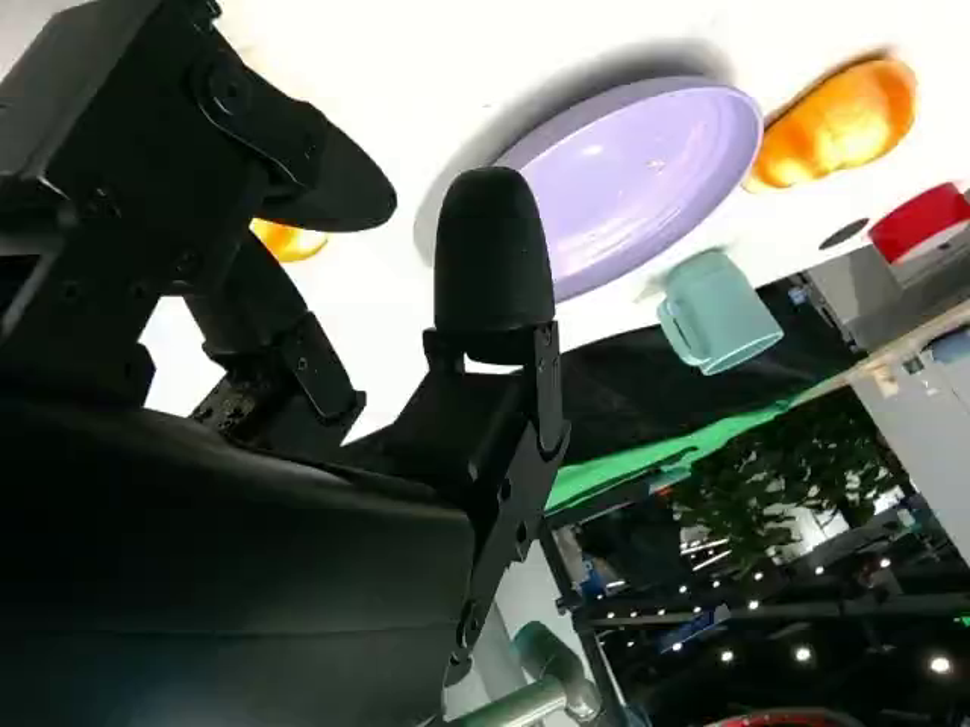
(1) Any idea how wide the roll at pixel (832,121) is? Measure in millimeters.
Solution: I'd estimate 55 millimeters.
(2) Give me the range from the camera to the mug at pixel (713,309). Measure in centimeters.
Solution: I'd say 51.6 centimeters.
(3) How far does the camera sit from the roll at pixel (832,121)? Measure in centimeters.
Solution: Looks like 33.8 centimeters.
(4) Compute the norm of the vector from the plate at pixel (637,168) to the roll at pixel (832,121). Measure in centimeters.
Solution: Approximately 11.5 centimeters.
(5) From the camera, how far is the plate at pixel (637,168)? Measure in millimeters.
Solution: Approximately 344 millimeters.
